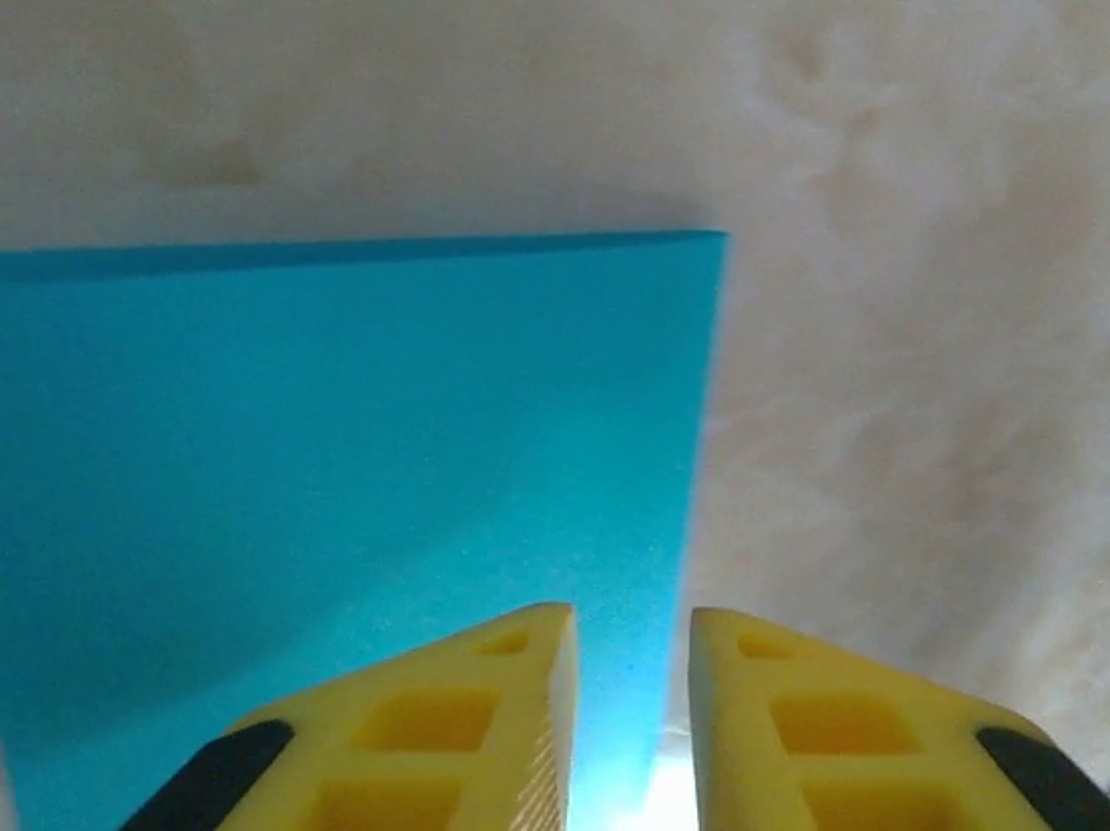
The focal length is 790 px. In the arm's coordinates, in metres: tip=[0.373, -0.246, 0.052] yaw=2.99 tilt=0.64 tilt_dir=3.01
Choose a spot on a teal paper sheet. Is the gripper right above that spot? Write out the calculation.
Teal paper sheet: at (295, 461)
Spot straight below the gripper: (501, 509)
Gap right in the image ≈ -0.027 m
Gap up in the image ≈ 0.019 m
Image right, in the arm's axes = (cos(yaw), sin(yaw)) = (cos(2.99), sin(2.99)) = (-0.989, 0.151)
Image up, in the arm's axes = (-sin(yaw), cos(yaw)) = (-0.151, -0.989)
Move = gap right × image right + gap up × image up = -0.027 × (-0.989, 0.151) + 0.019 × (-0.151, -0.989) = (0.024, -0.023) m
New position = tip + move = (0.373, -0.246) + (0.024, -0.023) = (0.397, -0.269) m
Distance to move = √(0.024² + (-0.023)²) = 0.033 m
Lined up (within 0.02 m)? 0.033 ≥ 0.02, so no
